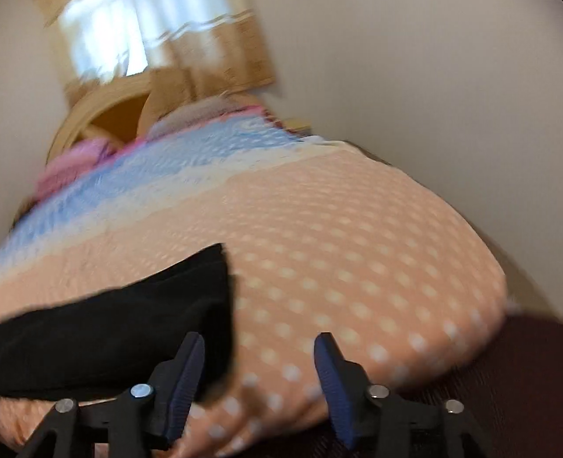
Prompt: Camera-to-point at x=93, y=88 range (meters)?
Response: Around 1.45 m.

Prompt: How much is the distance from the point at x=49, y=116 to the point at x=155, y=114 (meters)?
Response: Around 0.97 m.

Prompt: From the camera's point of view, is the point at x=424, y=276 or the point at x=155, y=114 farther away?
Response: The point at x=155, y=114.

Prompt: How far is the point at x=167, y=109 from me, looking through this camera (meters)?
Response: Around 1.66 m.

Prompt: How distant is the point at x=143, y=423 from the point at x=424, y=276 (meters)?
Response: Around 0.18 m.

